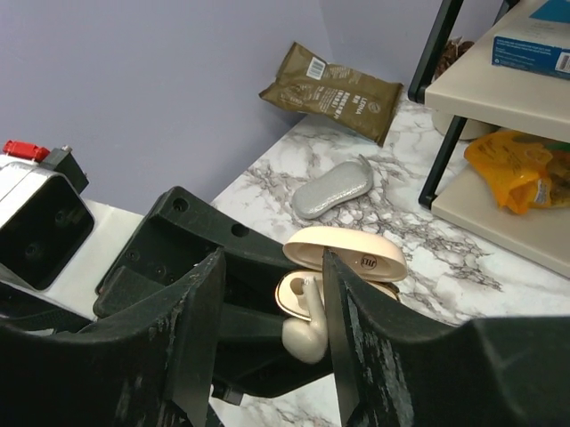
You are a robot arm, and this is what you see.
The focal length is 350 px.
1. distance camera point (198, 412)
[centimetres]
10.2 cm
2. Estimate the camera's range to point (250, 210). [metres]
0.713 m
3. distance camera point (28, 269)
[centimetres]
14.2 cm
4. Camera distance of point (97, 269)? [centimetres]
16.6 cm
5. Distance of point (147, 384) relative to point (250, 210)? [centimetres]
65.0 cm
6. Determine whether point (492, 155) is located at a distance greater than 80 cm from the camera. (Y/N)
N
